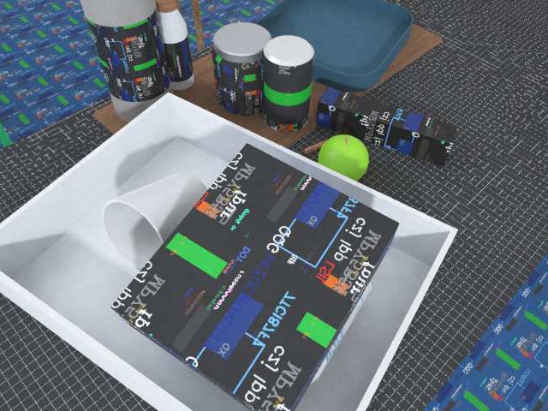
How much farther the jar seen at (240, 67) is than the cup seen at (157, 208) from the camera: 170 millimeters.
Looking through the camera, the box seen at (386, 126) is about 658 millimeters away.
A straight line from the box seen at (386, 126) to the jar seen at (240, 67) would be 214 millimeters long.
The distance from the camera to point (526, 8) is 934 millimeters.
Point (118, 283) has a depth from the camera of 545 millimeters.
